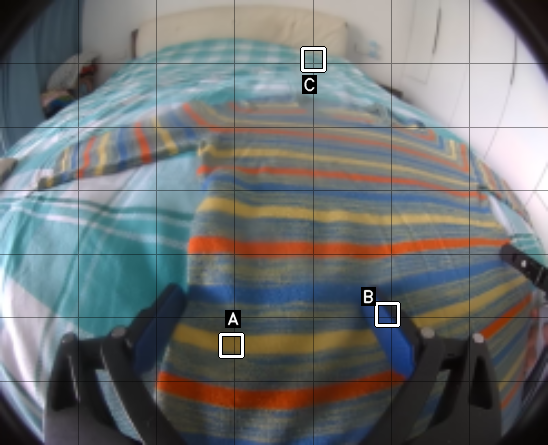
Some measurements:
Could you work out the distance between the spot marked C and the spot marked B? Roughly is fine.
approx. 141 cm
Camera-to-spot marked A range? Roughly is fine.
approx. 8 cm
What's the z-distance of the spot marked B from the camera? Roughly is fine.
approx. 7 cm
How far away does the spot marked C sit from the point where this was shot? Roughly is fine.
approx. 98 cm
